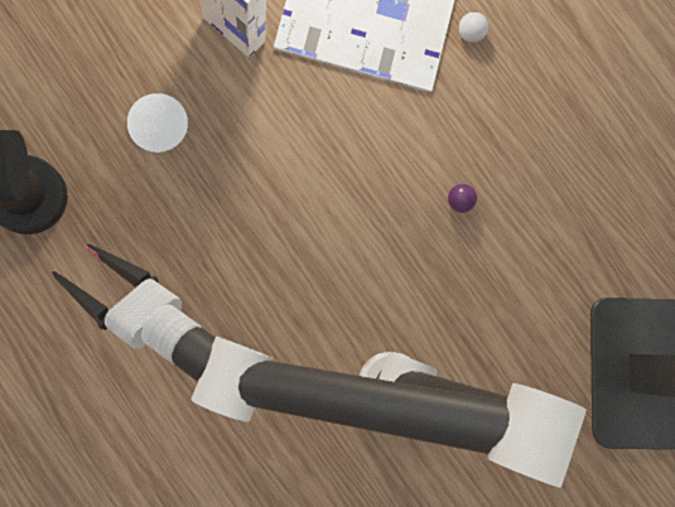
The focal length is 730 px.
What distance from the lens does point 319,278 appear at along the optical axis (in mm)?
1061

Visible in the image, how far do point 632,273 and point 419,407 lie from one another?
570 mm

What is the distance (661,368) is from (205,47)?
78.7 cm

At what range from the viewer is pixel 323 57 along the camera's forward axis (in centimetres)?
109.1

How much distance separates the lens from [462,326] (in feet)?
3.527

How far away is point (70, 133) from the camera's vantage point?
1047 mm

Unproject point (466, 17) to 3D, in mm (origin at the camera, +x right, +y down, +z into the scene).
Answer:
(190, -349, 1097)

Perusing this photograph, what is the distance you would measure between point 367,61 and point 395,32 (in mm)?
63

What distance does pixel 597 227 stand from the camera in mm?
1115

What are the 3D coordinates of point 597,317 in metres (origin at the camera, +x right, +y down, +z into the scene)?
(0.382, 0.094, 1.088)

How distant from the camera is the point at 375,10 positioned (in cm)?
110.9

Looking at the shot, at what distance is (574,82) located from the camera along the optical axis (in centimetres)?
114.0

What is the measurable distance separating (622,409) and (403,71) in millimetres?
592

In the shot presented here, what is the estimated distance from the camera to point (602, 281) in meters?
1.106

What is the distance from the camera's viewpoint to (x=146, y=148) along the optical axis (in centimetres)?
105.3

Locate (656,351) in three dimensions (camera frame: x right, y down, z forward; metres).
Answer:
(0.470, 0.144, 1.092)
